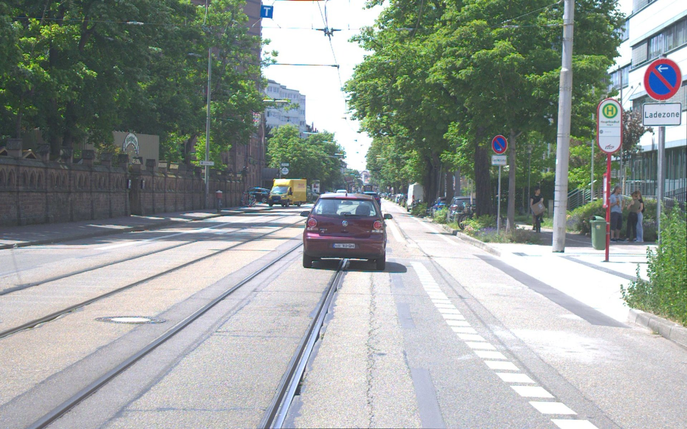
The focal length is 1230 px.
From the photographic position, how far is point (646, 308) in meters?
16.1

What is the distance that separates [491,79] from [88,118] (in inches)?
983

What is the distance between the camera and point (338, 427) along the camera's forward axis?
7.95 m

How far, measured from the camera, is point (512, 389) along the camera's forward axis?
962cm

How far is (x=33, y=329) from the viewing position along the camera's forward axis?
12.8 m

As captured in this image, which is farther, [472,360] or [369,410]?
[472,360]

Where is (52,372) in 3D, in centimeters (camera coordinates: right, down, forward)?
(-231, 129, 982)

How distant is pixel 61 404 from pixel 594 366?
5048 mm

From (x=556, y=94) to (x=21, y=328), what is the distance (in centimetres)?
2740

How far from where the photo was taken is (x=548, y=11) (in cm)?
4013

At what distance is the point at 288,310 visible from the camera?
15.4 metres

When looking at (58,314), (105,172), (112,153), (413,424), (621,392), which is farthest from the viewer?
(112,153)

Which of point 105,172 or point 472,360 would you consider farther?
point 105,172

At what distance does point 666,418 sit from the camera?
864 cm

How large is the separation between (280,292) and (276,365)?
747cm

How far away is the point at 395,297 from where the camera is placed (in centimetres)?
1766

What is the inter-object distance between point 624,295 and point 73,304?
7943 mm

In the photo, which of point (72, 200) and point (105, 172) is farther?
point (105, 172)

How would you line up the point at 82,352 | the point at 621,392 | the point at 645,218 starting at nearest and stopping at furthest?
the point at 621,392
the point at 82,352
the point at 645,218

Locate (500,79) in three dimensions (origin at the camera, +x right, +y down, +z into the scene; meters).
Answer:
(5.13, -4.19, 39.54)

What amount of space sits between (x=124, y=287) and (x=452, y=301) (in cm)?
495

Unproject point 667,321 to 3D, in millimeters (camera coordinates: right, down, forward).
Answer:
(3983, 1352, 14987)

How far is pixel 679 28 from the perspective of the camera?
62102 millimetres
